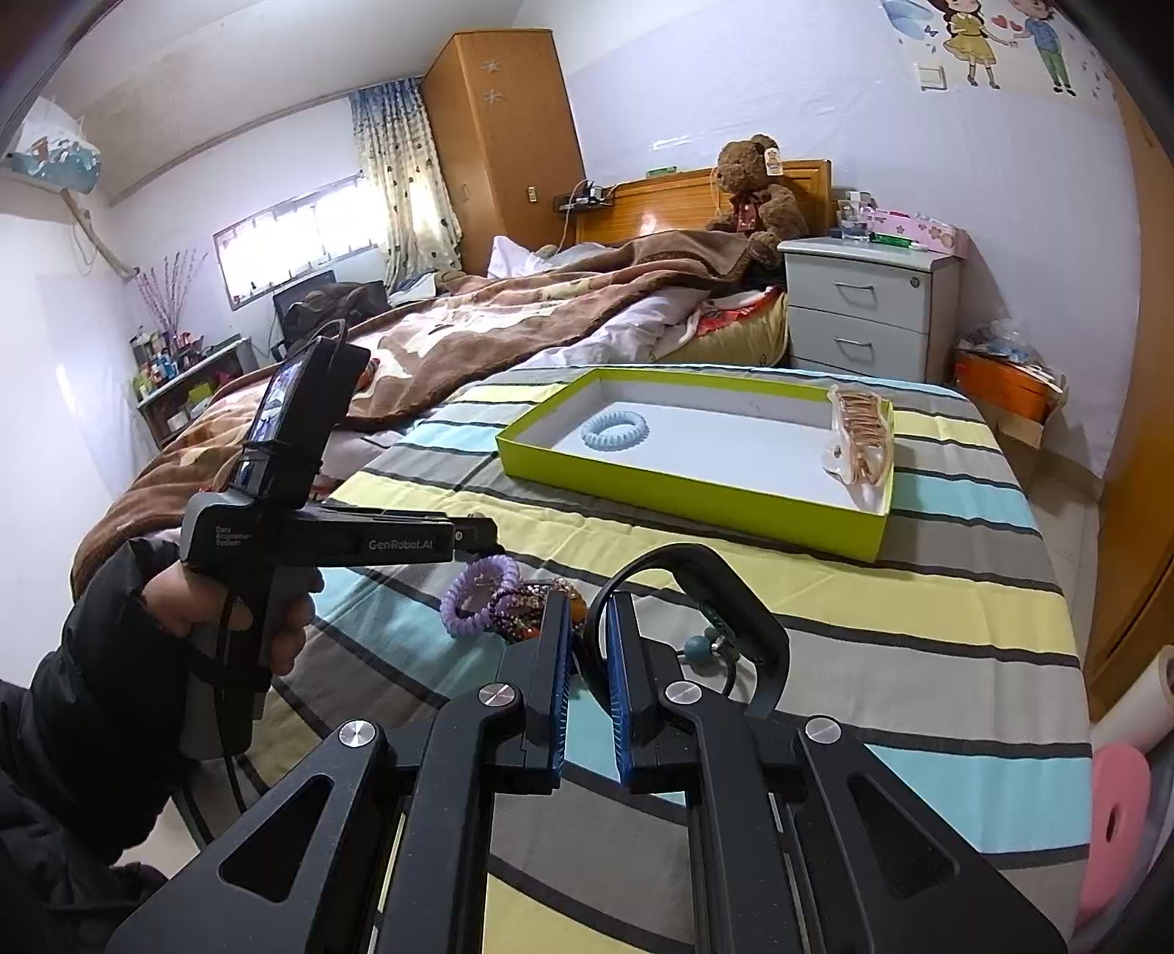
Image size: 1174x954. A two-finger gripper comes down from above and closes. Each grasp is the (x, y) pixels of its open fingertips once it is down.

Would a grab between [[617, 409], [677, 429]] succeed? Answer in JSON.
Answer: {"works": false, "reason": "misses"}

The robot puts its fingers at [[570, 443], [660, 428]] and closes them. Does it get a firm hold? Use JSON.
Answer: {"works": true}

